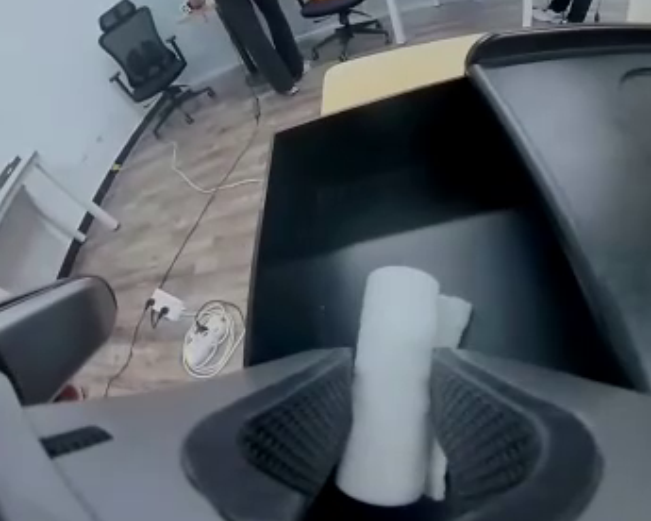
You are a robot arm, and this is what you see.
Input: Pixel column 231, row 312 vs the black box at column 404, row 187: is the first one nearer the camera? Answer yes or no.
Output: No.
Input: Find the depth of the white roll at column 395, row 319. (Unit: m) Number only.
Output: 0.112
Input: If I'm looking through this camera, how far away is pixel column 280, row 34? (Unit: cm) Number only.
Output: 151.0
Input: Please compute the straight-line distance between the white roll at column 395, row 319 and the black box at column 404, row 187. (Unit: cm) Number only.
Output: 7.0
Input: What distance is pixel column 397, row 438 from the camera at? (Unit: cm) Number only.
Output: 10.5
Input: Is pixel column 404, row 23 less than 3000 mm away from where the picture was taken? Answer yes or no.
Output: Yes.
